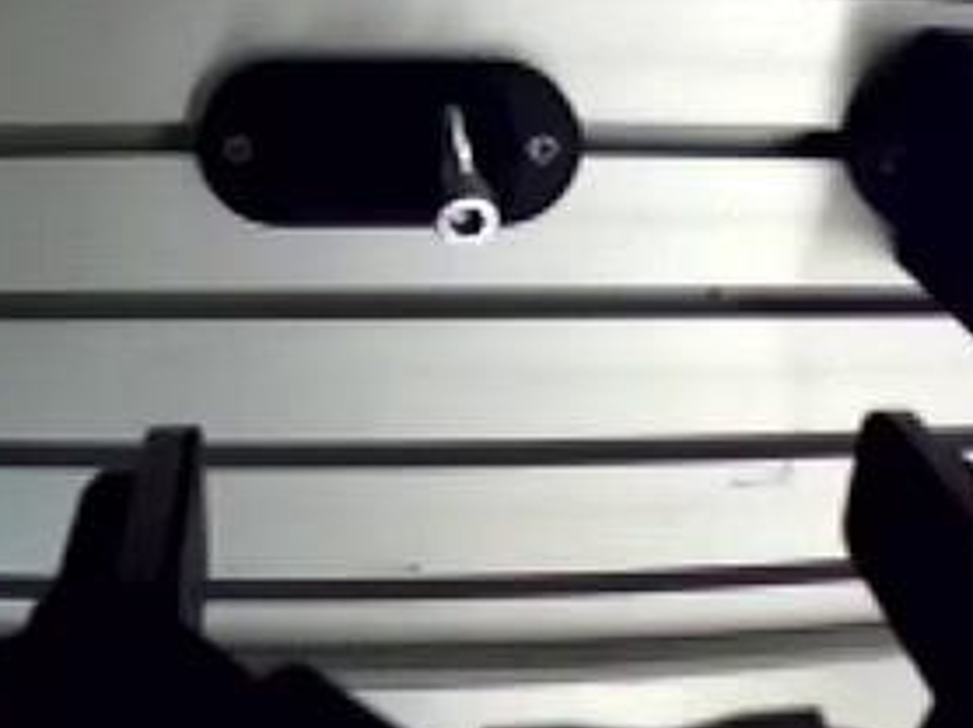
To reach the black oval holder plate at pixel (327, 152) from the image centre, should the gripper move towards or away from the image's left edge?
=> Towards
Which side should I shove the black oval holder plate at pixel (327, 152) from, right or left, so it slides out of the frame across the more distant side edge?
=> Left
